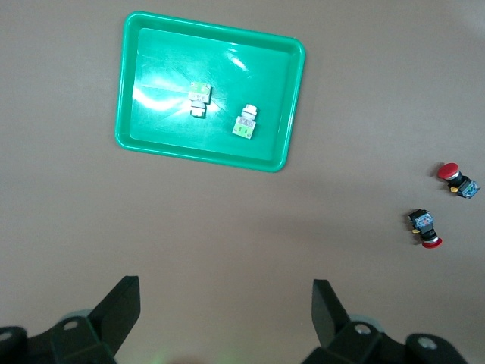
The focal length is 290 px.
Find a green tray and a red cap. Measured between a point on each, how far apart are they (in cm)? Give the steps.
Green tray: at (250, 67), depth ≈ 56.9 cm
Red cap: at (449, 170), depth ≈ 59.0 cm
Gap in the image plane ≈ 44.8 cm
Depth gap = 59.0 − 56.9 = 2.1 cm
Distance = √(gap in the image plane² + depth gap²) = √(44.8² + 2.1²) = 44.8 cm
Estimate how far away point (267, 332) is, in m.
0.676
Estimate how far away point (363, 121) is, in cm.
59.3
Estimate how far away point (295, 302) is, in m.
0.664
